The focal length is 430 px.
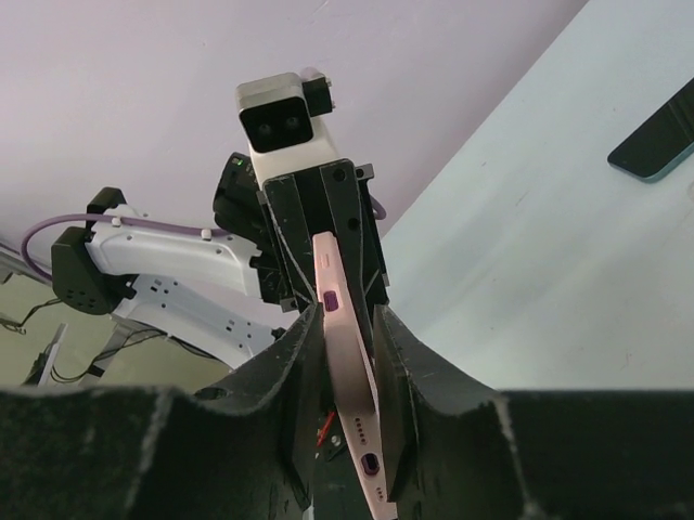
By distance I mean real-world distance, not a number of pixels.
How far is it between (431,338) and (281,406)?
517 millimetres

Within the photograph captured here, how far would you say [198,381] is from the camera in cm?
97.4

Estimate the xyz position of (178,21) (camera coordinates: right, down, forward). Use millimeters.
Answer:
(-273, -379, 659)

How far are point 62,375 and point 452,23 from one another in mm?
1017

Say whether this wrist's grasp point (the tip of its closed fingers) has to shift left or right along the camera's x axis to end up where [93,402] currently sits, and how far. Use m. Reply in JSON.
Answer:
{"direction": "left", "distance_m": 0.020}

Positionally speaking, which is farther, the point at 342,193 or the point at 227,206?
the point at 227,206

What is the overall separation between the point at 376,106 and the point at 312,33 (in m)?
0.162

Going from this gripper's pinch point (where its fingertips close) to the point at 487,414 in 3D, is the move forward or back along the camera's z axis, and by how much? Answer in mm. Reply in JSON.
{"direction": "back", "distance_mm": 115}

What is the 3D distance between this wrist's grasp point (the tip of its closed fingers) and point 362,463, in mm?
51

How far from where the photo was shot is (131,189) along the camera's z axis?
770 mm

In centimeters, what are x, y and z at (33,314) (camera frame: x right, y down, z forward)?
(-65.8, 10.8, 86.5)

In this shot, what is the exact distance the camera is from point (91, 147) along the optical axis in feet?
2.384

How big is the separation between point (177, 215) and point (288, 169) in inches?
23.74

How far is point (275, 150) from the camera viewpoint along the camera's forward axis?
28.2cm

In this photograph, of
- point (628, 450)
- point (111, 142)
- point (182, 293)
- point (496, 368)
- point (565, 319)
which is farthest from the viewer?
point (111, 142)

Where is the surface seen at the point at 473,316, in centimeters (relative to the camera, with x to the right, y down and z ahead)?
(14.8, 6.7, 51.8)

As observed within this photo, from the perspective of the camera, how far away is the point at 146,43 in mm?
667

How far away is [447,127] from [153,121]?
52.6 centimetres

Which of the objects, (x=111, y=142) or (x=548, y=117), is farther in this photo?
(x=111, y=142)

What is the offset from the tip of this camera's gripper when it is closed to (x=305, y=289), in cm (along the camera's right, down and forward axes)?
(-2.9, 0.1, 12.8)

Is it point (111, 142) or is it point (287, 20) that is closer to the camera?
point (287, 20)

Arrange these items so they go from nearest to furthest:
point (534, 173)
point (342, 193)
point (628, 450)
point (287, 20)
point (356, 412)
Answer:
point (628, 450)
point (356, 412)
point (342, 193)
point (534, 173)
point (287, 20)

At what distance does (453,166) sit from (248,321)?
1.468ft

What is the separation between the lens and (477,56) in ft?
2.455

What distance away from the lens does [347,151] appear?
794mm

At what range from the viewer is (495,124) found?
721 mm

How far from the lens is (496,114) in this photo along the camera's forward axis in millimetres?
736
